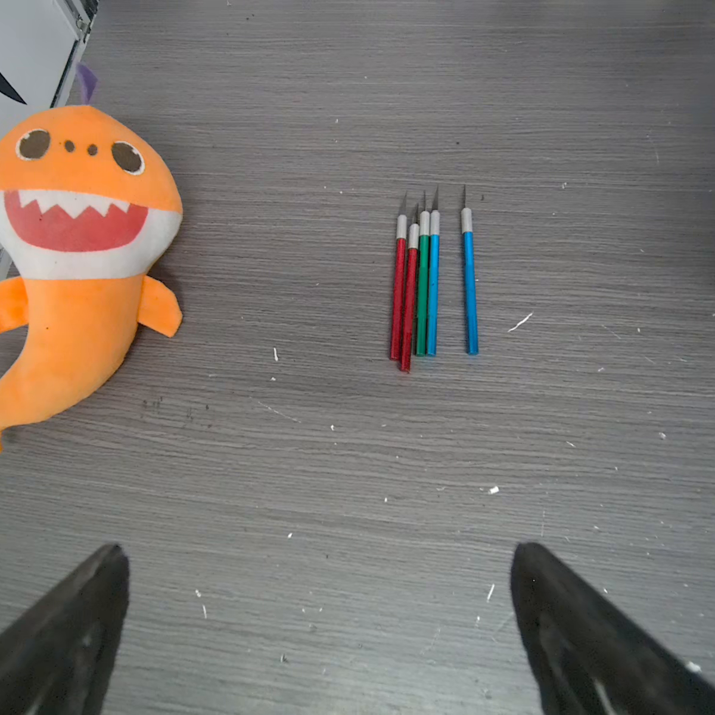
The orange plush shark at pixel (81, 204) lies roughly 0.26 m from the fingertips.
